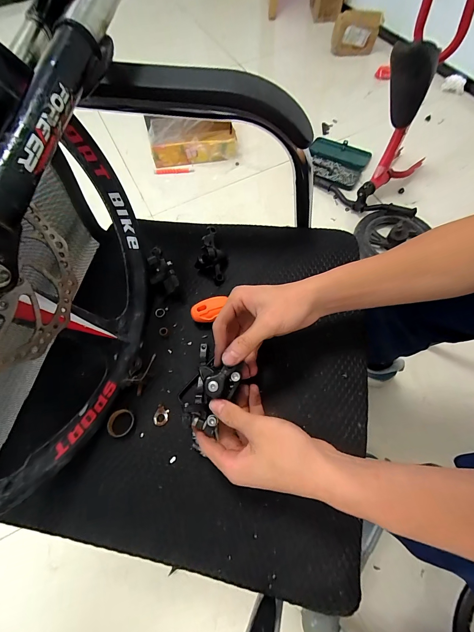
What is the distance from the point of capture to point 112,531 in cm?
31.3

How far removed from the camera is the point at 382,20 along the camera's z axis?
4.452 feet

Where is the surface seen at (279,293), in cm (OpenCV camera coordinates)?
(4.5, -2.3, 30.0)

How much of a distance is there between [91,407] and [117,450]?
61 millimetres

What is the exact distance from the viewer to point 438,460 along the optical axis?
68.8 centimetres

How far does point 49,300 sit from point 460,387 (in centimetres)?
97.3

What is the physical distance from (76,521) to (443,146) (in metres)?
1.607

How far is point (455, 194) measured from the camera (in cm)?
105.1

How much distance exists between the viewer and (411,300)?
1.069ft

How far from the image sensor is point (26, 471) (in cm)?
28.2

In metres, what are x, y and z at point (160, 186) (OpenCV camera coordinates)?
(-0.319, -0.536, 1.181)

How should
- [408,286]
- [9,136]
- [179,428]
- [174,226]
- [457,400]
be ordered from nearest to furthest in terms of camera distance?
[9,136], [408,286], [179,428], [174,226], [457,400]

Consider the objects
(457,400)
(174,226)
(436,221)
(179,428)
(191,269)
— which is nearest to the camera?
(179,428)

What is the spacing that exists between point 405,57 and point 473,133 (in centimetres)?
74.1

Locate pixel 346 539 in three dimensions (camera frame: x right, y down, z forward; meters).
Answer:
(0.112, 0.229, 0.293)

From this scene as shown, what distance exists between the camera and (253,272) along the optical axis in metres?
0.438

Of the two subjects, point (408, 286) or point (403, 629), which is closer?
point (408, 286)

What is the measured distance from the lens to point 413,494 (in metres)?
0.211

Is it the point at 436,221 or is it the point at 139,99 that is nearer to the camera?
the point at 139,99

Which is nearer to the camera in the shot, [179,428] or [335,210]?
[179,428]

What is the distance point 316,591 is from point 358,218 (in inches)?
41.91

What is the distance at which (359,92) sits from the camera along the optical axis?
1408mm

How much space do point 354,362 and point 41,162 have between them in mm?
381
